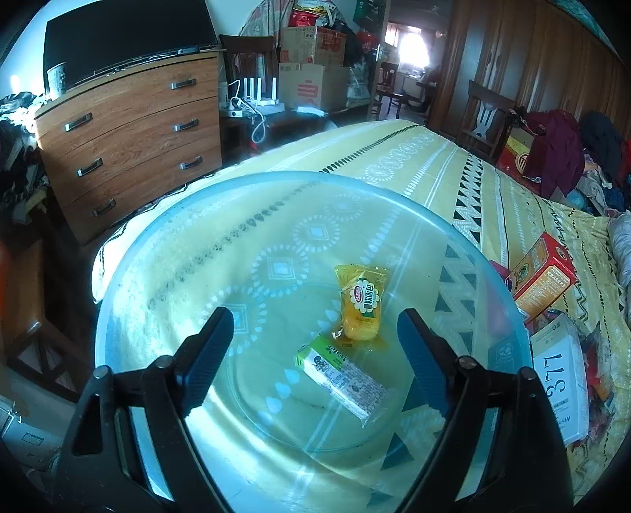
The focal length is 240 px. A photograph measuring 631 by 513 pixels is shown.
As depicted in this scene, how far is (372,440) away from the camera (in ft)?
0.577

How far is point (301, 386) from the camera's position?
0.695ft

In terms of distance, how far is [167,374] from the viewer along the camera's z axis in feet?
0.201

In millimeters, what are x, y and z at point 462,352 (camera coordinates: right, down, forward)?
(201, 135, 257)

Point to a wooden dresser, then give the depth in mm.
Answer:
[130,150], 645 mm

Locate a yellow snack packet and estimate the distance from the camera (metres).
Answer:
(361, 304), 0.253 metres

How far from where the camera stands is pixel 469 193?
23.91 inches

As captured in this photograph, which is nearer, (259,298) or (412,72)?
(259,298)

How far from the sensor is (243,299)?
27.2cm

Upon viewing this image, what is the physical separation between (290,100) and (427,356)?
5.258ft

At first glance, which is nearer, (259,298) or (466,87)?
(259,298)

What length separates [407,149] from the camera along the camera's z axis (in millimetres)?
736

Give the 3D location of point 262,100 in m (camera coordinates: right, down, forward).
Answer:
(-0.273, -0.837, 1.135)

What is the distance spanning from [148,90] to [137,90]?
4.2 centimetres

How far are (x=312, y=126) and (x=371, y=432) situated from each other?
1.521 m

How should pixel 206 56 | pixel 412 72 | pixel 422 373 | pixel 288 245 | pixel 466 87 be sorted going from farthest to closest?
pixel 412 72
pixel 466 87
pixel 206 56
pixel 288 245
pixel 422 373

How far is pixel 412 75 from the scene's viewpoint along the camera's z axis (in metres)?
3.238

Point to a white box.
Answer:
(560,379)

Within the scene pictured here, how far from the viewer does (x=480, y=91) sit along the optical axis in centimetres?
121.2

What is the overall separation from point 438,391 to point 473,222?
567 mm
